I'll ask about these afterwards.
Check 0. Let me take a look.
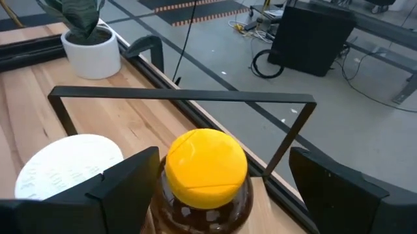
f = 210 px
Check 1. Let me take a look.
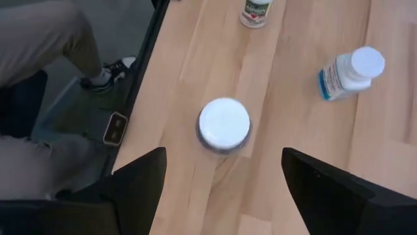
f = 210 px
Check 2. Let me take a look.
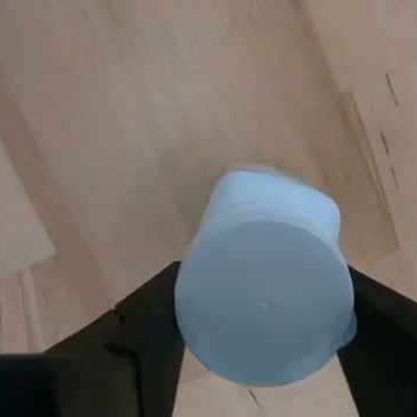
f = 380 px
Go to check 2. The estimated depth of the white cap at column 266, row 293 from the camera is 7.8 centimeters.
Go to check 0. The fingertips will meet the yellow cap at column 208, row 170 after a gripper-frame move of 1.0 centimeters to the left, 1.1 centimeters down and 0.1 centimeters forward.
